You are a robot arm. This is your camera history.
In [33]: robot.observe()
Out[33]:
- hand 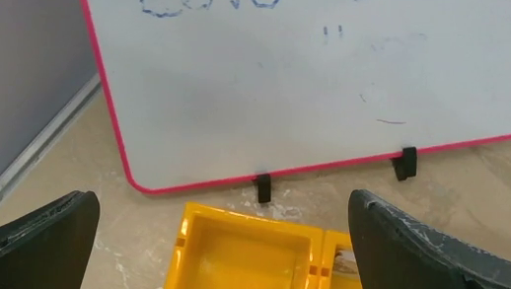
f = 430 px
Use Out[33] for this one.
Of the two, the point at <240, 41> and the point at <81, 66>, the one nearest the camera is the point at <240, 41>.
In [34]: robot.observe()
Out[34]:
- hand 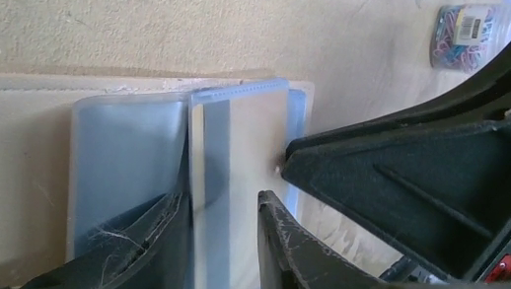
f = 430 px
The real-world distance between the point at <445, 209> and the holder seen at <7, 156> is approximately 0.15 meters.
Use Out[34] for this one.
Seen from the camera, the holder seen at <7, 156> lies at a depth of 0.10 meters.
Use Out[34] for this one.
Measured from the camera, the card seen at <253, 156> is 0.17 meters away.
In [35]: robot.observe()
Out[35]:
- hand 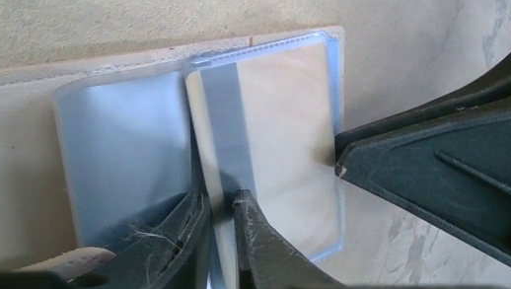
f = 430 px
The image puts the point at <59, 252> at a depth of 0.12 meters.
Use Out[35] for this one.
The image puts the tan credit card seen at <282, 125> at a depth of 0.16 meters.
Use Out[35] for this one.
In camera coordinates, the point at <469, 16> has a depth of 0.30 meters.
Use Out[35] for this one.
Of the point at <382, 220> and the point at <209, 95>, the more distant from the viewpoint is the point at <382, 220>.
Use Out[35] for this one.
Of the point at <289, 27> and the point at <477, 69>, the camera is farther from the point at <477, 69>.
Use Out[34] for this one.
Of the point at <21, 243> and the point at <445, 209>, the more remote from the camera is the point at <445, 209>.
